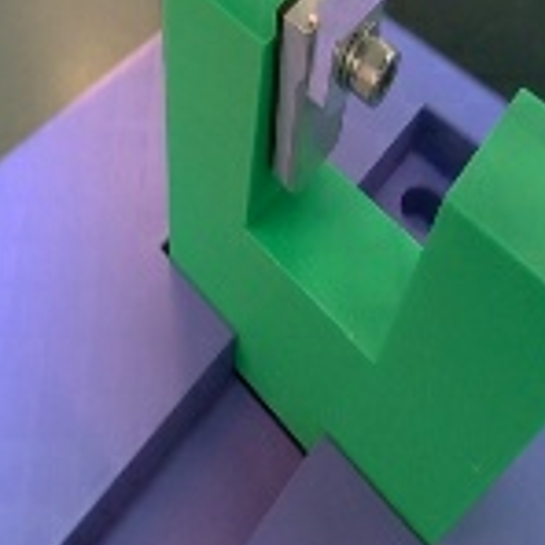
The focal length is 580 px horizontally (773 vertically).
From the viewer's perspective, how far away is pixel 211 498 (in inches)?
6.95

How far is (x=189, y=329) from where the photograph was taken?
0.178 m

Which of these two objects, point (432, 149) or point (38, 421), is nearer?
point (38, 421)

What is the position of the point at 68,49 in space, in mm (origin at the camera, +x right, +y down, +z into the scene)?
(-114, -93, 305)

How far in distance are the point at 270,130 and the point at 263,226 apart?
22 millimetres

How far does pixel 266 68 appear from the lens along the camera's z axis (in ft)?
0.385

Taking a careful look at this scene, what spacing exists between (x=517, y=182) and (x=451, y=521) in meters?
0.068

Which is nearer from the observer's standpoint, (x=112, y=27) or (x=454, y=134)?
(x=454, y=134)

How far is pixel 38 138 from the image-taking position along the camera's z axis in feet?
0.673

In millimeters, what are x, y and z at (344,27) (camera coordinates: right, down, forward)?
(14, -35, 108)

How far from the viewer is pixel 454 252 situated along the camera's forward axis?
10.5 centimetres

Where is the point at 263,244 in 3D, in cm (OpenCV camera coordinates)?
(-0.3, -0.5, 14.6)

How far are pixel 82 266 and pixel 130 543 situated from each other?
66 mm

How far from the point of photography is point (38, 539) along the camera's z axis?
14.7cm

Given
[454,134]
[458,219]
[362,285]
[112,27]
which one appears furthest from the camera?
[112,27]

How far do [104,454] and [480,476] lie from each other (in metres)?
0.096

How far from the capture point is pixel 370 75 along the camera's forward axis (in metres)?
0.113

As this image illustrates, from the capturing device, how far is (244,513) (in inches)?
6.94

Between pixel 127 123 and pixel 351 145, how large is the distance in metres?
0.085

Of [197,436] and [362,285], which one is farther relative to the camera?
[197,436]

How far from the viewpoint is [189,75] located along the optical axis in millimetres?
133

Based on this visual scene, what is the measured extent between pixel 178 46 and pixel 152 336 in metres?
0.072

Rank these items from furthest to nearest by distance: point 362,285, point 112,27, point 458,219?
point 112,27 → point 362,285 → point 458,219
